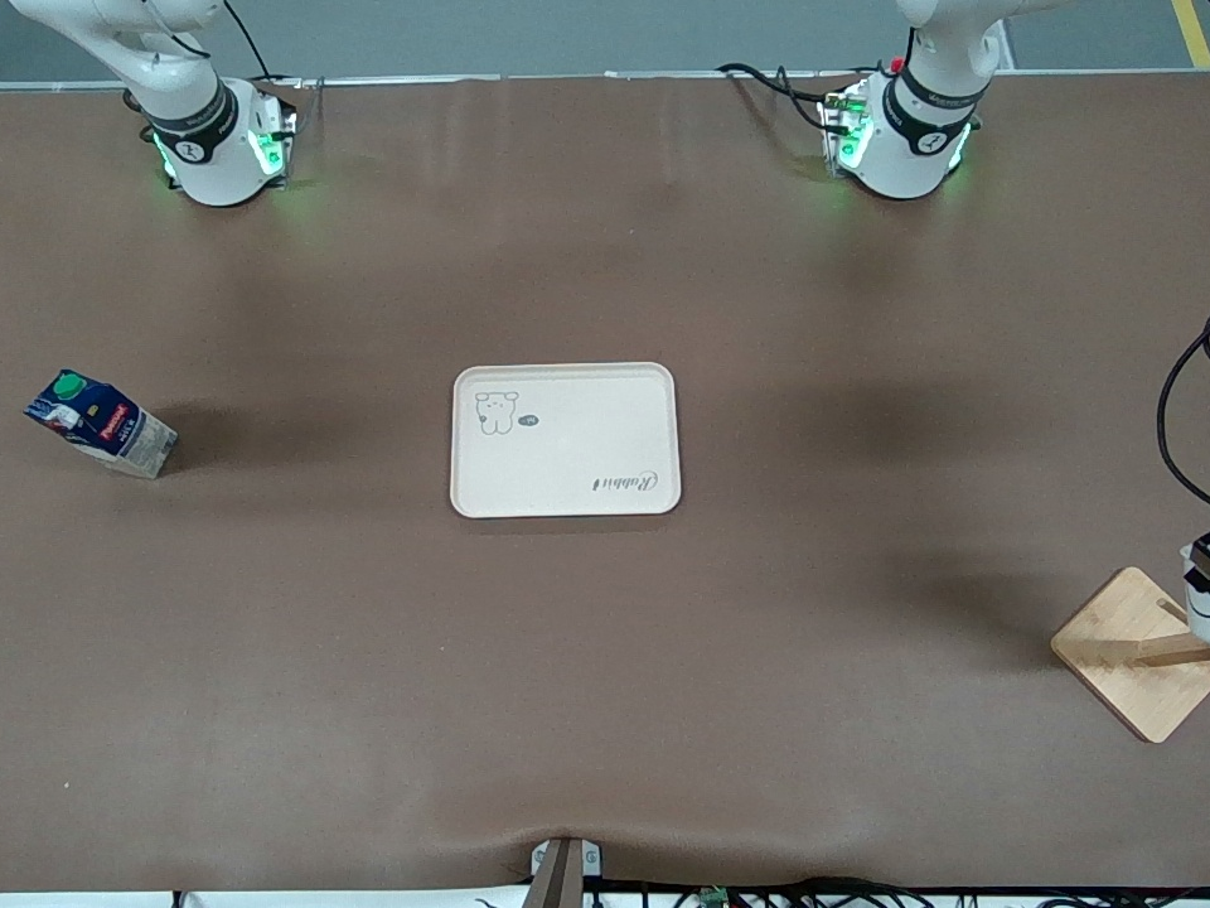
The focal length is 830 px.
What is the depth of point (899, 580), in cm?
105.8
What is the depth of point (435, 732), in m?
1.009
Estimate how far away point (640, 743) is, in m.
1.000
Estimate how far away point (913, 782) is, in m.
0.976
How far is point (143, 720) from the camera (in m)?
1.021
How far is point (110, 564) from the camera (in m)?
1.089
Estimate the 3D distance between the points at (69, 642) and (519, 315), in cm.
73.2
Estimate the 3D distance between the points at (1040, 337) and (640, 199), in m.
0.607
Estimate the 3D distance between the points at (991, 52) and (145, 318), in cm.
119.3
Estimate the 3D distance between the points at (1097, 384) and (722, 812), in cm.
78.2
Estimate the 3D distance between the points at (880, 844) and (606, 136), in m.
1.048
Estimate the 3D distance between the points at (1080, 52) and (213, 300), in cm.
251.2
